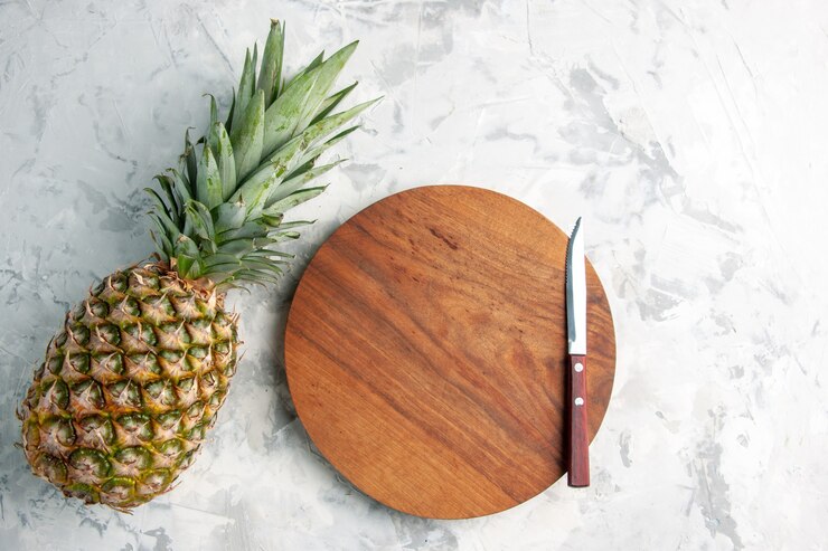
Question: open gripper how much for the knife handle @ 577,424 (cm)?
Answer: Roughly 1.4 centimeters.

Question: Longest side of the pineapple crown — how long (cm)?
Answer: Roughly 21.1 centimeters.

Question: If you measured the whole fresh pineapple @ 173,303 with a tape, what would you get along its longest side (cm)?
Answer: Roughly 38.8 centimeters.

